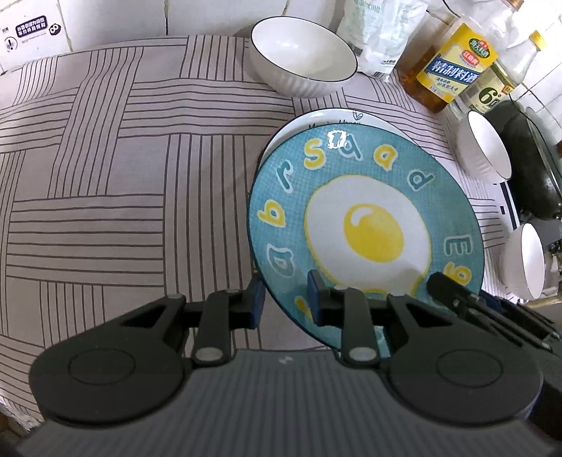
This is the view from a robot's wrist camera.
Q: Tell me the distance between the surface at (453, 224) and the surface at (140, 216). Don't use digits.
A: Twenty-six centimetres.
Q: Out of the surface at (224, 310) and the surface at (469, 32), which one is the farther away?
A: The surface at (469, 32).
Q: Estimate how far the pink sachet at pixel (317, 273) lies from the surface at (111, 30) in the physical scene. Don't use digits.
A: Not in this picture.
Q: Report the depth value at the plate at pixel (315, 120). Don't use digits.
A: Twenty-one centimetres.
